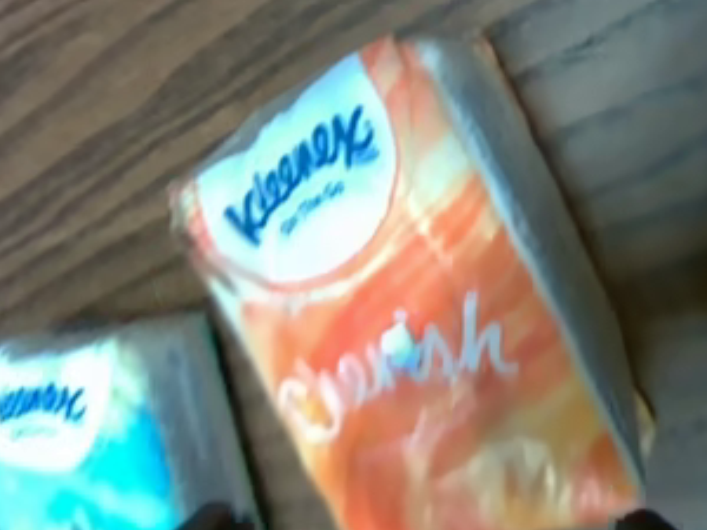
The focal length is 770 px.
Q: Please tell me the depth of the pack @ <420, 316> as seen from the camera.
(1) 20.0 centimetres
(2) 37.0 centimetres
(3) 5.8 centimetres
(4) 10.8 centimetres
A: (4)
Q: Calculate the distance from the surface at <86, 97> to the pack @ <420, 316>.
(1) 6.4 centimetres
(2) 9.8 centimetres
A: (2)
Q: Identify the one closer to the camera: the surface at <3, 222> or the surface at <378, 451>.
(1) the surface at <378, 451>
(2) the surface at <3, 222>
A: (1)
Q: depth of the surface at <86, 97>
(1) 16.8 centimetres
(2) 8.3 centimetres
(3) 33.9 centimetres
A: (1)
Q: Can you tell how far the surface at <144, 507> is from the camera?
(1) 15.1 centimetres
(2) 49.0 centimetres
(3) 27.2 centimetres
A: (1)
